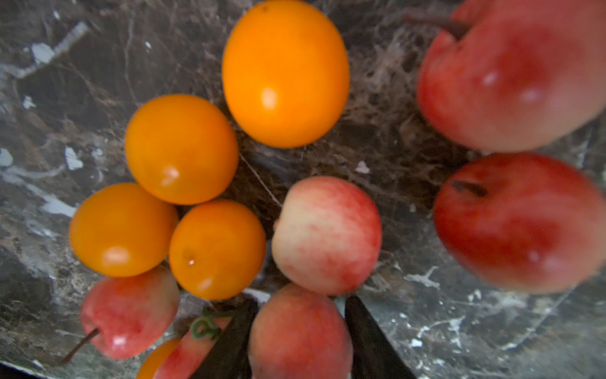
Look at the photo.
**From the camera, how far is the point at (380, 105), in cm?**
Approximately 7.2 centimetres

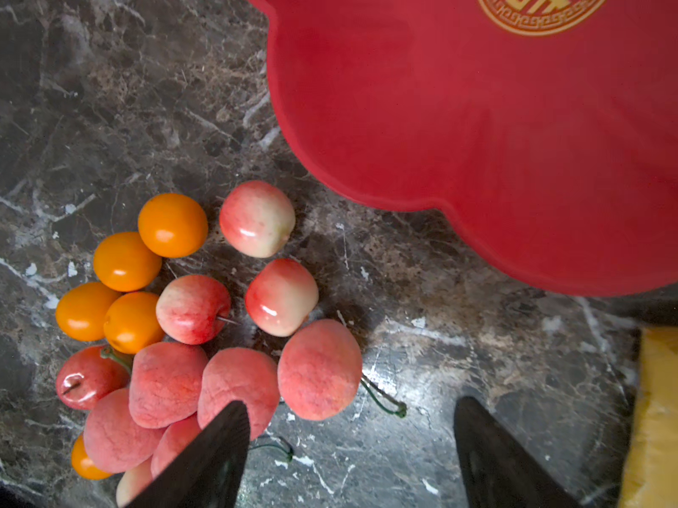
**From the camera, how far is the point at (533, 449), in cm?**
Approximately 13.9 centimetres

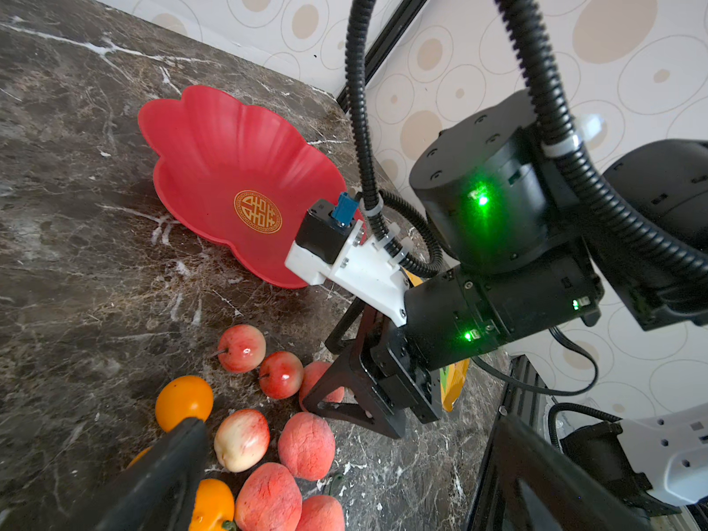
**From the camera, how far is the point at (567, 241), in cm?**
Approximately 15.2 centimetres

